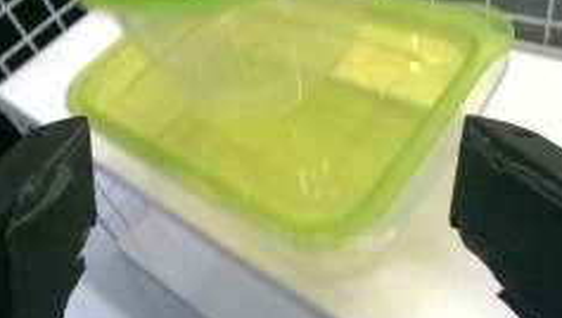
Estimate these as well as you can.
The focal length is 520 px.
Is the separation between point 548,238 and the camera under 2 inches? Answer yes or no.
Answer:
no
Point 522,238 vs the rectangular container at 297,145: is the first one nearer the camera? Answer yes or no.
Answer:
yes
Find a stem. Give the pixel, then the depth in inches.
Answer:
No stem in view, so I can't say.
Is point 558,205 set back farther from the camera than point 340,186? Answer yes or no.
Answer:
no
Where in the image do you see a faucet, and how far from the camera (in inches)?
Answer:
I don't see any faucet in this image.
